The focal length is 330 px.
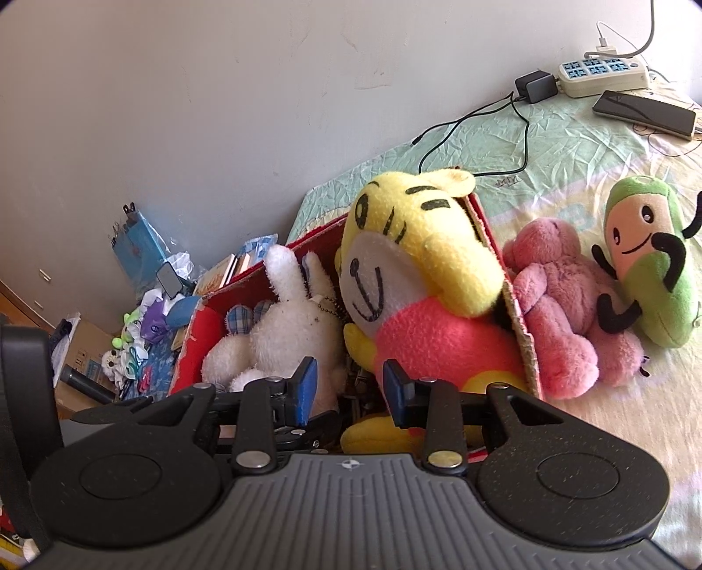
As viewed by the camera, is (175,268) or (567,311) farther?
(175,268)

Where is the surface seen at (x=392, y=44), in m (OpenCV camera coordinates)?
(0.067, -0.409, 0.443)

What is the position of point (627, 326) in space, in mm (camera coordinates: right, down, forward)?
(181, 27, 158)

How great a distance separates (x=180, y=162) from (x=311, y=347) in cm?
65.1

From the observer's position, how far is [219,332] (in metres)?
0.337

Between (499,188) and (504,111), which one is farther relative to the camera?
(504,111)

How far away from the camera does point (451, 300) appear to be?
147mm

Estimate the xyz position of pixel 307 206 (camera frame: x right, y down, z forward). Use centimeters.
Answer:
(-9.1, -16.0, 64.9)

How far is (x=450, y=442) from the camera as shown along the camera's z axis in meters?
0.062

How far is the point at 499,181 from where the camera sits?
36.9cm

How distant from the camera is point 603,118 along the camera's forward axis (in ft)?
1.021

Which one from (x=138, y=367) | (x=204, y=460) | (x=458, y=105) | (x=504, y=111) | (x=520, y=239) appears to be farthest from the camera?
(x=138, y=367)

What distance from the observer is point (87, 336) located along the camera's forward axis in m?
0.905

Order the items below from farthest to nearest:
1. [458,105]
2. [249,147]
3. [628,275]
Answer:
[249,147] → [458,105] → [628,275]

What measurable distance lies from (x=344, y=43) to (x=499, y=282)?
526 mm

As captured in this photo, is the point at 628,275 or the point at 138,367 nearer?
the point at 628,275

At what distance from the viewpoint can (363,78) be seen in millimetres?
499

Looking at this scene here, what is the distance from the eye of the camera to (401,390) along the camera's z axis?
4.03 inches

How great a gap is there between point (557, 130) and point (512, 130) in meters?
0.078

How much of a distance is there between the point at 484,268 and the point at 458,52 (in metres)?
0.510

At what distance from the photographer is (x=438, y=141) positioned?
50.9 centimetres

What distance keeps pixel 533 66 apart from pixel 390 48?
0.260 metres

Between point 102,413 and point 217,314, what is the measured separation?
8.18 inches
